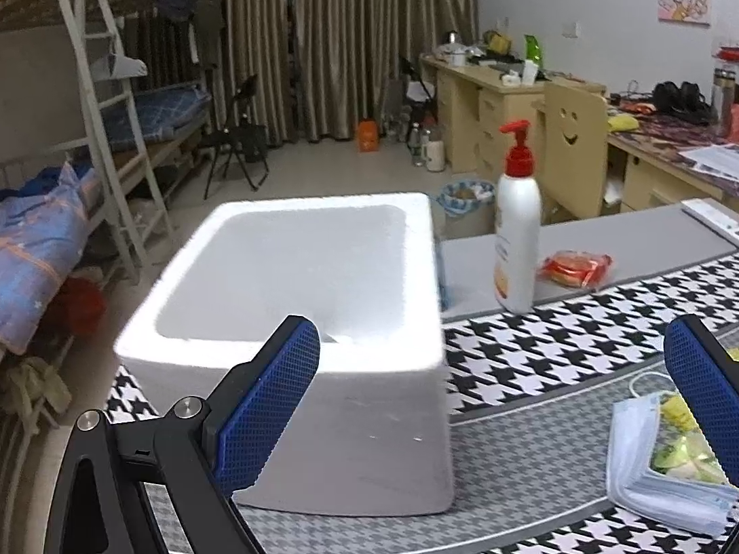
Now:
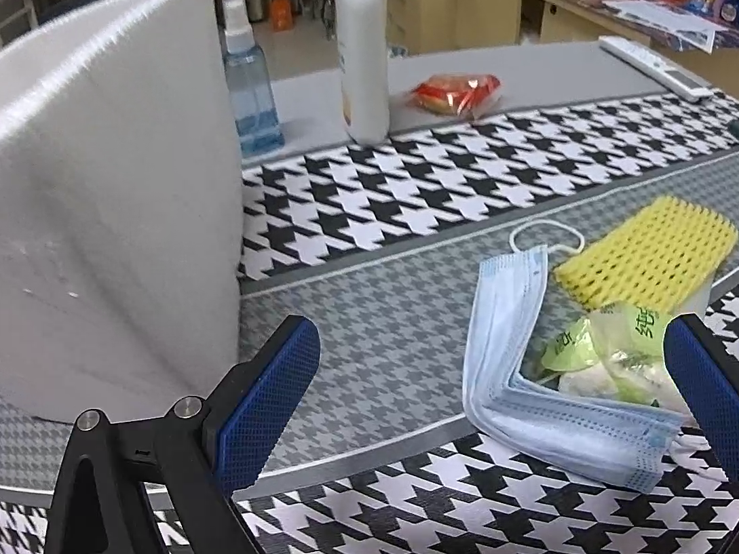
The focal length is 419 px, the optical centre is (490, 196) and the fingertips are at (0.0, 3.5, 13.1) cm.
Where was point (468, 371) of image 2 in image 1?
[610, 471]
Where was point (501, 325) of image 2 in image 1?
[631, 443]
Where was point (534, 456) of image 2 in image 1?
[650, 518]
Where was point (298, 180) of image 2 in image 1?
[468, 340]
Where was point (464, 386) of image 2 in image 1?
[608, 480]
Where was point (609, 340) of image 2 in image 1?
[697, 447]
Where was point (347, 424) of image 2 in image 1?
[532, 506]
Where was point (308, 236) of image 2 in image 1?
[487, 385]
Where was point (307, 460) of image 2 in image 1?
[506, 529]
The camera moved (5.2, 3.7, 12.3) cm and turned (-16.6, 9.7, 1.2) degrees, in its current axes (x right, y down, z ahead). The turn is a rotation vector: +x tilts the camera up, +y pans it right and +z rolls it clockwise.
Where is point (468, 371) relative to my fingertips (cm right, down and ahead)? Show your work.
In image 1: (610, 471)
Lens distortion: too large to triangulate
Depth ≈ 17.7 cm
Right of the camera ≈ -1.0 cm
Down from the camera ≈ 7.9 cm
From the fingertips = (right, down, depth) − fingertips = (-1.0, 7.9, 17.7) − (0.0, 3.5, 13.1) = (-1.0, 4.4, 4.6) cm
Between the fingers? no
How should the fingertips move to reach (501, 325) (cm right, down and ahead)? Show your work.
In image 1: (631, 443)
Lens distortion: too large to triangulate
Depth ≈ 18.2 cm
Right of the camera ≈ 0.5 cm
Down from the camera ≈ 5.8 cm
From the fingertips = (right, down, depth) − fingertips = (0.5, 5.8, 18.2) − (0.0, 3.5, 13.1) = (0.5, 2.3, 5.1) cm
Between the fingers? no
